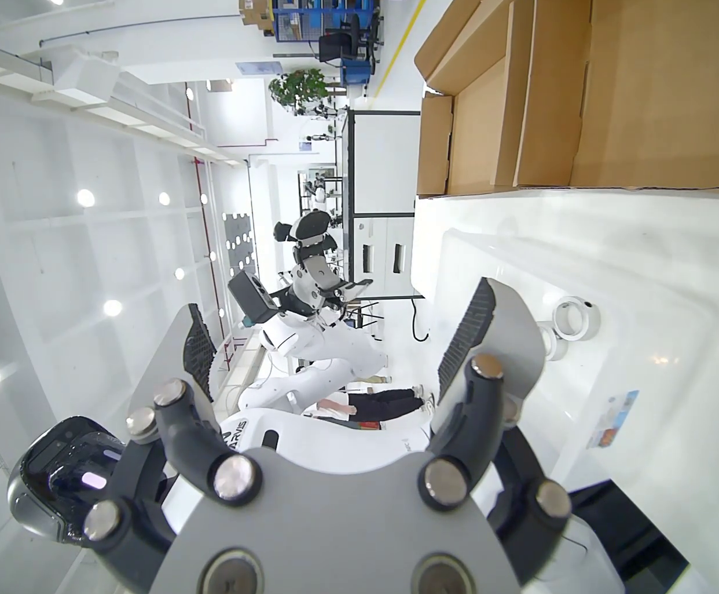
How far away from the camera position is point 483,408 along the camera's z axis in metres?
0.075

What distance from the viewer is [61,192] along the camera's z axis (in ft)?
9.936

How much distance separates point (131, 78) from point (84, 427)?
17.752 feet

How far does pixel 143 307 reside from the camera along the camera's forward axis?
4404 mm

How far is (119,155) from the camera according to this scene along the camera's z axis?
3847mm

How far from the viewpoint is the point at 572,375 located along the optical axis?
324 mm

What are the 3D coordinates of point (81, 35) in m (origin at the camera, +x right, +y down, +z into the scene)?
(-3.377, -3.211, 2.762)

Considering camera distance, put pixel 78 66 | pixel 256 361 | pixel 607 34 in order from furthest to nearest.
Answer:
pixel 256 361 > pixel 78 66 > pixel 607 34

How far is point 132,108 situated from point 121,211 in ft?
4.937

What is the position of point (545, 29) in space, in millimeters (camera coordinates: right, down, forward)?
(189, -270, 261)

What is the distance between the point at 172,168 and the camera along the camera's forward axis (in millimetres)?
5053

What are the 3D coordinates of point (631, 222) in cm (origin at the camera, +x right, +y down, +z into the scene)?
(25.1, -6.8, 25.2)

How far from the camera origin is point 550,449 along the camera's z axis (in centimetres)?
35.6

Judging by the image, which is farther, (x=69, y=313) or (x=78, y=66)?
(x=69, y=313)

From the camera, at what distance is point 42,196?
281.2cm

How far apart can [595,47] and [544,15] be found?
0.207ft

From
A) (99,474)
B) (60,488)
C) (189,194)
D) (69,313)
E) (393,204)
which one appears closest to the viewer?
(60,488)

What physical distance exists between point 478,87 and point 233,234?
266.78 inches

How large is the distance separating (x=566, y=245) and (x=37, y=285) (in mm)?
4658

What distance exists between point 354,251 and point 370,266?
9.3 centimetres

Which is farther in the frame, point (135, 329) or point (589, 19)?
point (135, 329)

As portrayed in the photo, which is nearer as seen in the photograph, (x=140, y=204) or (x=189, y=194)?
(x=140, y=204)

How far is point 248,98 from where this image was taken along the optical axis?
5.473 meters
